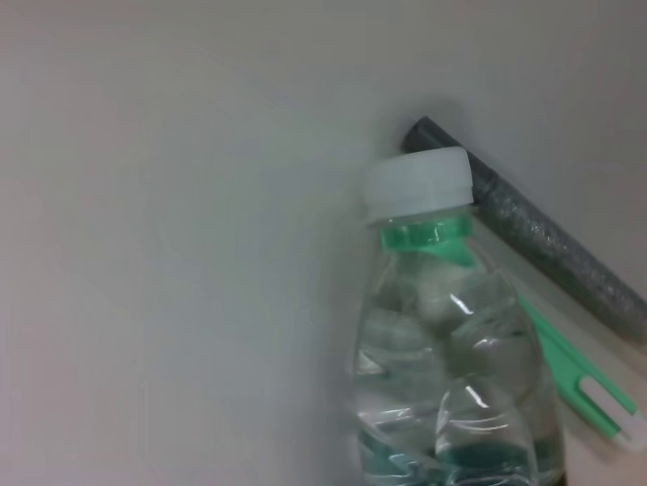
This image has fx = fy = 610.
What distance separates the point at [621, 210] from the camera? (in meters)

0.227

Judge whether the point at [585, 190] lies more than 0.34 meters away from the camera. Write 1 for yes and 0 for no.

0

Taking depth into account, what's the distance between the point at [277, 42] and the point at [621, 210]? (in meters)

0.138

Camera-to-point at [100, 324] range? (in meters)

0.196

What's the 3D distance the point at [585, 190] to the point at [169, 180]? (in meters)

0.147

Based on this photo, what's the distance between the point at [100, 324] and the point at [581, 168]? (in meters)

0.174

